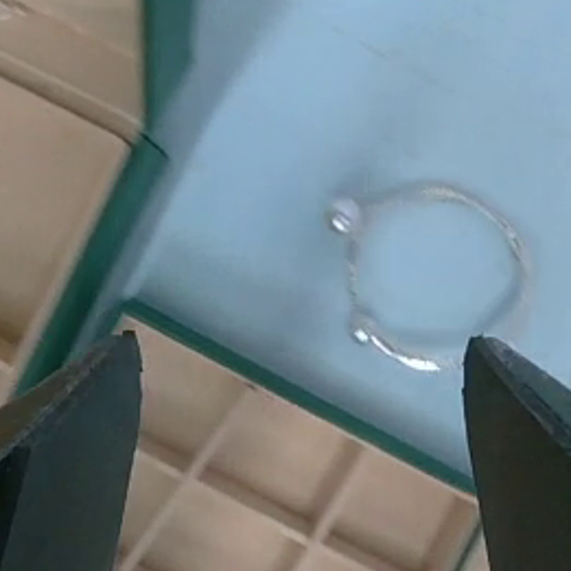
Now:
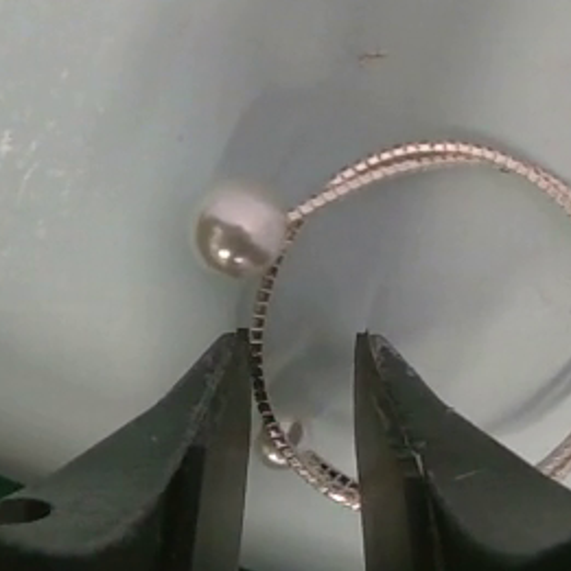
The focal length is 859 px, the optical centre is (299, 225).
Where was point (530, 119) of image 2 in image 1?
[483, 177]
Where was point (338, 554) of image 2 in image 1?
[402, 409]
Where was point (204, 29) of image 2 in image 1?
[341, 137]
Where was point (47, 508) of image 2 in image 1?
on the gripper
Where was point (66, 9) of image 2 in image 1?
[285, 129]
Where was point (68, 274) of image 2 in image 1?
[276, 245]
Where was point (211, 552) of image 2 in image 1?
on the gripper
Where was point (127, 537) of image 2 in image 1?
on the gripper
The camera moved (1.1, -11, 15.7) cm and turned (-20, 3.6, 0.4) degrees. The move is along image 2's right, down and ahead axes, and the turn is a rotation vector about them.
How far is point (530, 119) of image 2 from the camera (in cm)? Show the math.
Match in image 1: (483, 177)
Lens distortion: small
Without the rotation = (483, 177) rotated by (20, -3.6, -0.4) degrees = (438, -142)
Parallax in y = -142 - 119 = -261 px
Pixels from centre = -142 - 225 = -367 px
Depth = (focal length * move down - pixels from centre * move ahead) / parallax = (859 * (-11) - (-367) * 15.7) / (-261) = (-9449 - (-5761.9)) / (-261) = -3687.1 / (-261) = 14.1 cm
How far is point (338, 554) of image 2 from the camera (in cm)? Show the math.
Match in image 1: (402, 409)
Lens distortion: too large to triangulate
Depth by eye ≈ 16.7 cm
